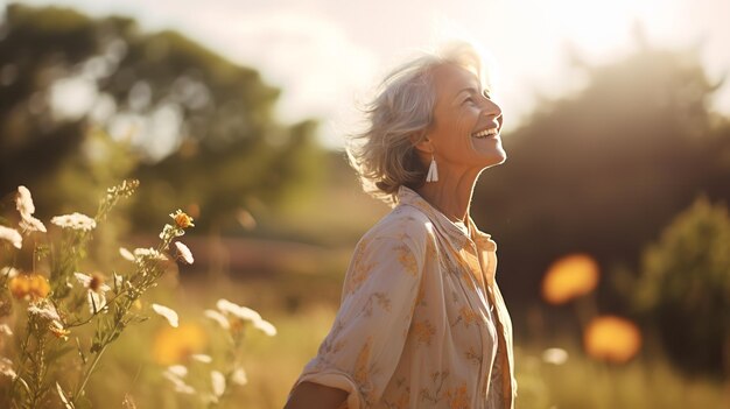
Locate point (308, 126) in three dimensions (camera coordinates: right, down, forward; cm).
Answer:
(-218, -302, 3375)

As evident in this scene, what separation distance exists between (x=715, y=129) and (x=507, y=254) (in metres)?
3.63

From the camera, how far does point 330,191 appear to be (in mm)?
66938

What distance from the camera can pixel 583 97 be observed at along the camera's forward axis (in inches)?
559

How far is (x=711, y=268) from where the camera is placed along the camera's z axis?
8.33m

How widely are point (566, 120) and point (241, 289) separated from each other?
654cm

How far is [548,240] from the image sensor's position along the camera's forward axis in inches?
521

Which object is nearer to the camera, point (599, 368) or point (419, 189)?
point (419, 189)

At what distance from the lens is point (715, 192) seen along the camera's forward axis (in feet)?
42.7

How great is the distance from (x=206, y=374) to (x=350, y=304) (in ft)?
9.34

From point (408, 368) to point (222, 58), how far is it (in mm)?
34261

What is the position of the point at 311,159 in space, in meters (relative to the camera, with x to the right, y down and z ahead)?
(-2.06, -1.77, 33.94)

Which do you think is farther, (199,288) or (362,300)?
(199,288)

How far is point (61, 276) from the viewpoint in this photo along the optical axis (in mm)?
2887

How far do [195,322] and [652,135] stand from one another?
8.67 m

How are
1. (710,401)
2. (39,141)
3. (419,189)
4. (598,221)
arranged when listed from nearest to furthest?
(419,189), (710,401), (598,221), (39,141)

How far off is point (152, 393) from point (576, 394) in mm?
2960

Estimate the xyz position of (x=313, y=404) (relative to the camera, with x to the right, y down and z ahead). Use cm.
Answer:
(-13, 51, 224)

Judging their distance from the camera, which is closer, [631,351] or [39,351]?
[39,351]

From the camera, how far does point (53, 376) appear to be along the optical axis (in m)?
3.54

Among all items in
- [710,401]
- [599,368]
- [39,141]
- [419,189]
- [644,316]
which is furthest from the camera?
[39,141]

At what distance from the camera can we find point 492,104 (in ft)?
9.63

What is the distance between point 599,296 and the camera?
11.8 meters
